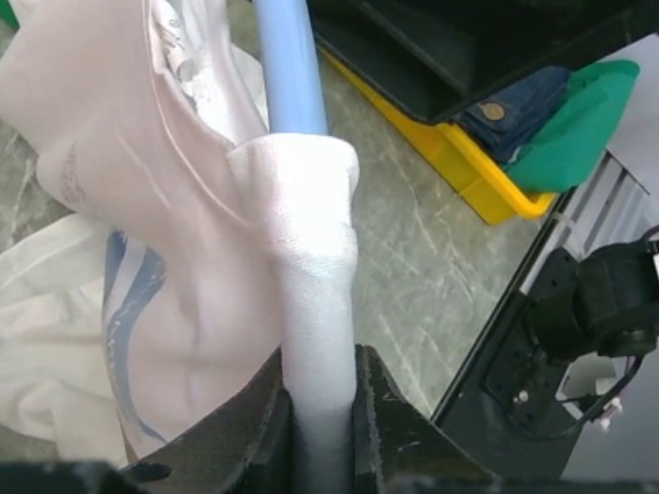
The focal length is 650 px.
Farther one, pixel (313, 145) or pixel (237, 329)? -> Seen from the camera, of pixel (313, 145) and pixel (237, 329) the further one is pixel (237, 329).
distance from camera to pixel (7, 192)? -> The scene depth at pixel (7, 192) is 44.1 cm.
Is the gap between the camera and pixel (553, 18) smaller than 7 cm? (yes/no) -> No
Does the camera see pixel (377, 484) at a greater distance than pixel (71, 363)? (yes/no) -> No
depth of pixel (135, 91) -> In camera coordinates, pixel (135, 91) has a depth of 19.2 cm.
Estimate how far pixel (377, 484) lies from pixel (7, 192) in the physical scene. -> The segment joining pixel (7, 192) and pixel (377, 484) has a length of 43.7 cm.
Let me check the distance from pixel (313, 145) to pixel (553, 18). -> Straight-line distance, pixel (313, 145) to pixel (553, 18): 6.8 cm.
